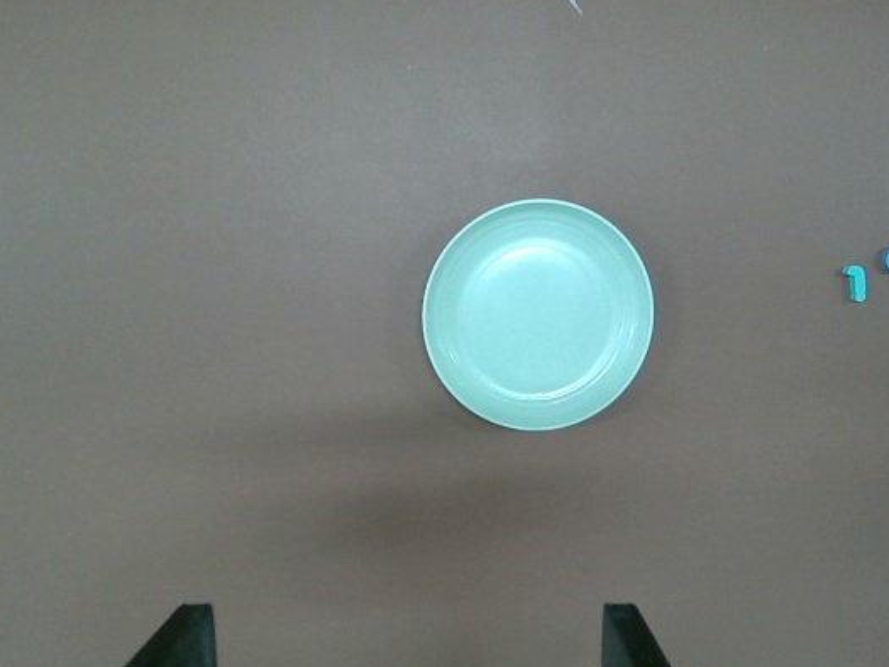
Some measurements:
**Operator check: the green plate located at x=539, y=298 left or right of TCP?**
right

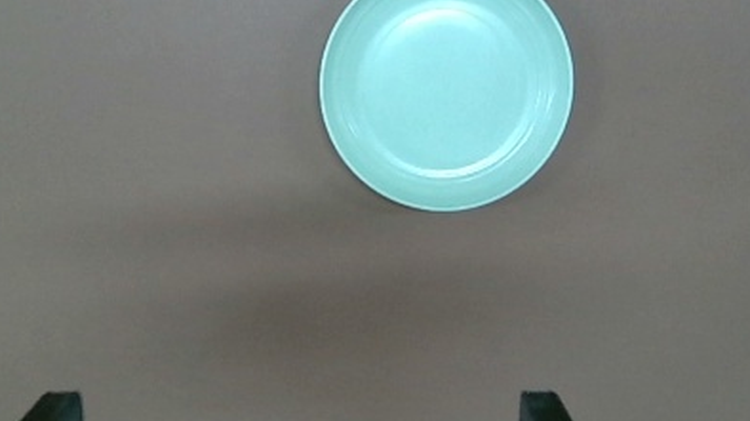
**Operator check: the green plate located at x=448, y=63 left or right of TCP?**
right

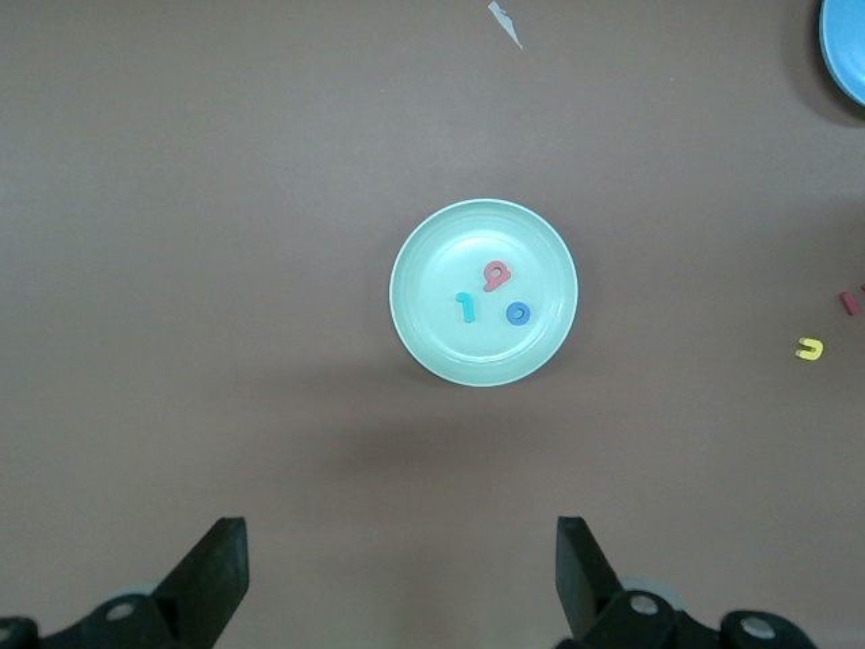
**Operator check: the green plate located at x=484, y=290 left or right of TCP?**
right

